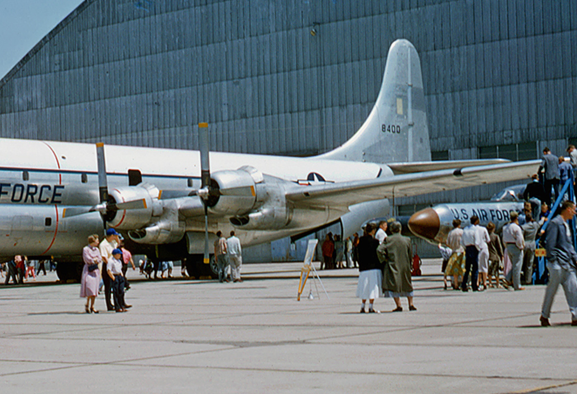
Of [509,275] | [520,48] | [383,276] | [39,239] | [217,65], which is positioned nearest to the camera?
[383,276]

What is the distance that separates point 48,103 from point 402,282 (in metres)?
57.1

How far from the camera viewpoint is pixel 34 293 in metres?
26.7

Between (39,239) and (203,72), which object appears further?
(203,72)

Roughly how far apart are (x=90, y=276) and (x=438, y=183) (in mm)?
15670

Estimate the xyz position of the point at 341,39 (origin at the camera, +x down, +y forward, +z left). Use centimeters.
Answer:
(-1009, 5918, -338)

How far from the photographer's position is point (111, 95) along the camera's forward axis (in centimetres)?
6703

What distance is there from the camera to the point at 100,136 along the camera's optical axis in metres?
67.4

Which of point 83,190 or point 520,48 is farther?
point 520,48

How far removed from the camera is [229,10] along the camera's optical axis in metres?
62.8

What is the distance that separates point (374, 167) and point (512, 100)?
1954 cm

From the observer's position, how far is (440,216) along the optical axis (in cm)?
2747

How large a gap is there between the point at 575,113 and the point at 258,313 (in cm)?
3981

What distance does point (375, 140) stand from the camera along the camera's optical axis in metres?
39.7

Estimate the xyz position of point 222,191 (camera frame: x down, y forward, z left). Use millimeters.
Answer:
(-168, 29298, 2114)

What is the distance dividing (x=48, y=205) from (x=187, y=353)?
60.1ft

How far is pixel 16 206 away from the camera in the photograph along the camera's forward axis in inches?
1073

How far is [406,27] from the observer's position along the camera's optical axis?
57.0 m

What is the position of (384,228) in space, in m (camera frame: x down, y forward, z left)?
(0.92, 26.69, -2.80)

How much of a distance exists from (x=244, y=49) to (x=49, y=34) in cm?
1695

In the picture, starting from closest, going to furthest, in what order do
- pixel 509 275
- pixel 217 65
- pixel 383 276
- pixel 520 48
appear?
pixel 383 276 < pixel 509 275 < pixel 520 48 < pixel 217 65

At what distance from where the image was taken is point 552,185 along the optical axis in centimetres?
2428
